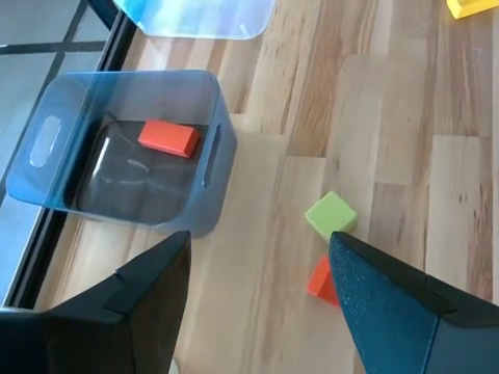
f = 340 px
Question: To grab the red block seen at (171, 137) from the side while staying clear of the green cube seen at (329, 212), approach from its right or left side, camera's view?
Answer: left

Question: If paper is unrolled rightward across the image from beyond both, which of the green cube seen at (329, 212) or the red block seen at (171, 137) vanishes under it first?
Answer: the red block

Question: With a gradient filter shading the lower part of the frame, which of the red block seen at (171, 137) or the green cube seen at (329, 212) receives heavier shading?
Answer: the green cube

